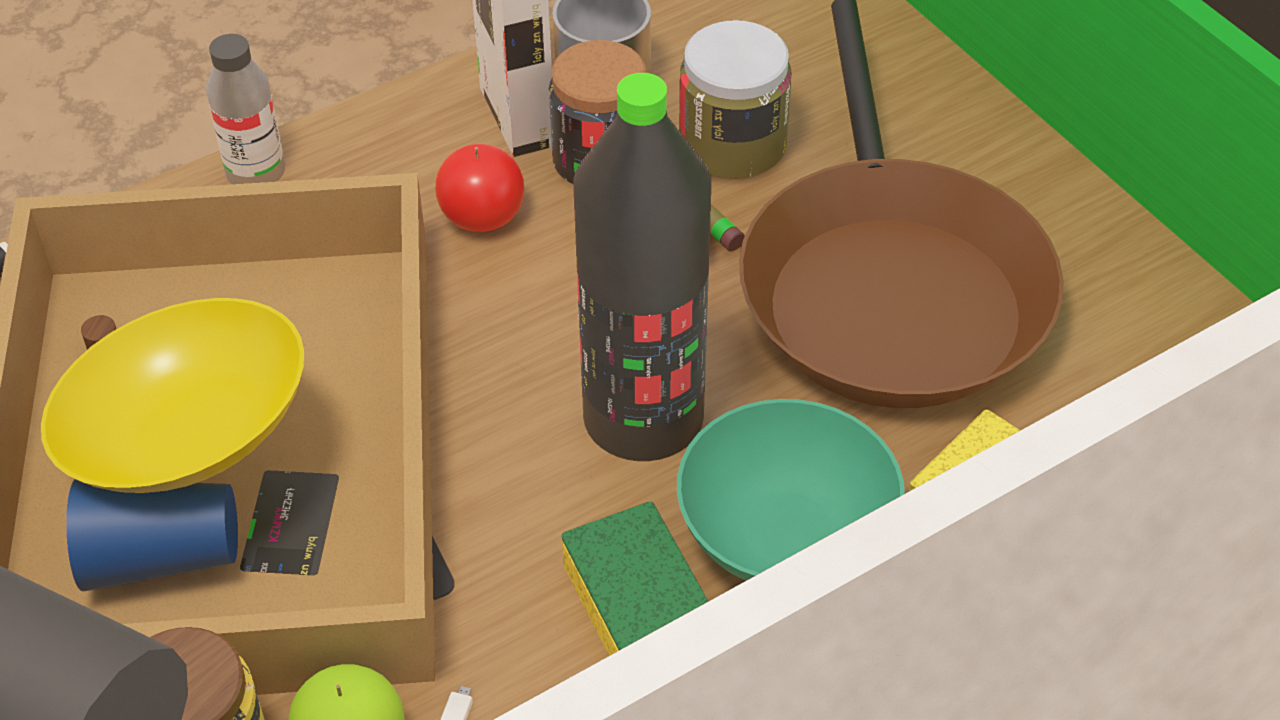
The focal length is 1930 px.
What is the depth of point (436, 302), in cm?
147.2
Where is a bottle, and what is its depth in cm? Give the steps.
Location: (243, 114)
Edge pixels: (212, 116), (272, 103)
Span in the image = sqrt((272 - 212)^2 + (116 - 103)^2) = 61 px
Actual span ≈ 4.7 cm
Depth = focal length * actual span / span in the image = 1930 * 4.7 / 61 = 148.7 cm
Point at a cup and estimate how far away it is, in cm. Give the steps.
Location: (148, 532)
Edge pixels: (67, 535), (237, 535)
Span in the image = 237 - 67 = 170 px
Actual span ≈ 10.8 cm
Depth = focal length * actual span / span in the image = 1930 * 10.8 / 170 = 122.6 cm
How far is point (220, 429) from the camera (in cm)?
130.4
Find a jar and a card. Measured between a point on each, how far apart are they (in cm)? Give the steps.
Jar: pixel (735, 98), depth ≈ 149.1 cm
Card: pixel (290, 523), depth ≈ 133.3 cm
Gap in the image plane ≈ 44.7 cm
Depth gap = 149.1 - 133.3 = 15.8 cm
Distance = sqrt(gap in the image plane^2 + depth gap^2) = sqrt(44.7^2 + 15.8^2) = 47.4 cm
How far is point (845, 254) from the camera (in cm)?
149.8
